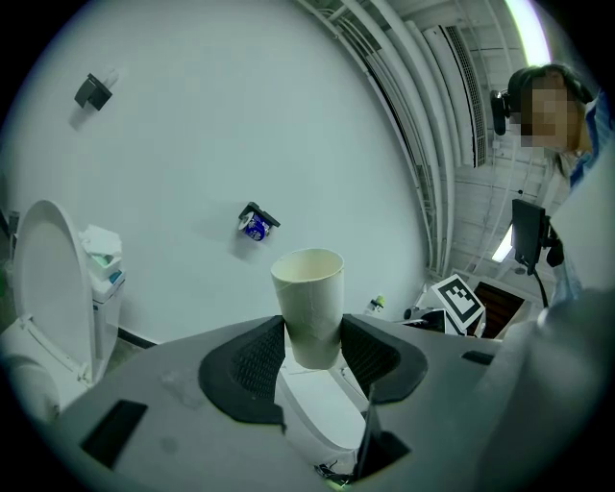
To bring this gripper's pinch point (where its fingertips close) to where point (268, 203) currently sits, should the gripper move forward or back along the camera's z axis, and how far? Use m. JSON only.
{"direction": "forward", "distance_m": 0.626}

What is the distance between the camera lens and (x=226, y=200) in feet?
2.026

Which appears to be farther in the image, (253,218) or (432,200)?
(432,200)

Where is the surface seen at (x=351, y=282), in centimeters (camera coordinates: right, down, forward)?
(39.9, 35.6, 133.3)

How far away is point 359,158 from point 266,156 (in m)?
0.744

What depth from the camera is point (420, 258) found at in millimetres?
2525

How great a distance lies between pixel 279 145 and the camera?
675 mm

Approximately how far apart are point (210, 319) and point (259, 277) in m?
0.393

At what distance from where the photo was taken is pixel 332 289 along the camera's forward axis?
0.257ft

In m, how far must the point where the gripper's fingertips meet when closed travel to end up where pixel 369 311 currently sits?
2.041

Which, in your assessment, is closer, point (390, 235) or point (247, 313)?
point (247, 313)

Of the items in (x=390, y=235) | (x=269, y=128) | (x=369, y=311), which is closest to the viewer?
(x=269, y=128)

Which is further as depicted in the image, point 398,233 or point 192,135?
point 398,233

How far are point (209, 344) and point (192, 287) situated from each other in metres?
0.808

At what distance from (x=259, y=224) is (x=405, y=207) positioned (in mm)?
1792

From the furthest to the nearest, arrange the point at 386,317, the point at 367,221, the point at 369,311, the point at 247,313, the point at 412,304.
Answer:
the point at 412,304 → the point at 386,317 → the point at 369,311 → the point at 367,221 → the point at 247,313

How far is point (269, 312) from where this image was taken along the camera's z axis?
2.968 feet

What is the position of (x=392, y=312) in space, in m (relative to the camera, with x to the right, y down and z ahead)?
(1.598, 1.310, 2.422)

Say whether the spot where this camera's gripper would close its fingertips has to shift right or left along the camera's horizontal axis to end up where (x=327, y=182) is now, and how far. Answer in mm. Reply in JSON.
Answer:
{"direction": "right", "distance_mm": 108}

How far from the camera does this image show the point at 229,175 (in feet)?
1.944

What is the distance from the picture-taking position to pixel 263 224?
632 millimetres

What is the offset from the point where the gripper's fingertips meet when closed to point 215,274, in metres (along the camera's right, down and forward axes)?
(-0.492, 0.099, 0.557)

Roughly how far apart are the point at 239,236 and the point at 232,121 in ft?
1.882

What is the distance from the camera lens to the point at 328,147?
0.838m

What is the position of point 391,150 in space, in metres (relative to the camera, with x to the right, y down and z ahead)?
(0.845, -0.975, 1.221)

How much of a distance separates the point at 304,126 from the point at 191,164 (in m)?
0.637

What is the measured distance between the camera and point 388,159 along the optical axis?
1.225 m
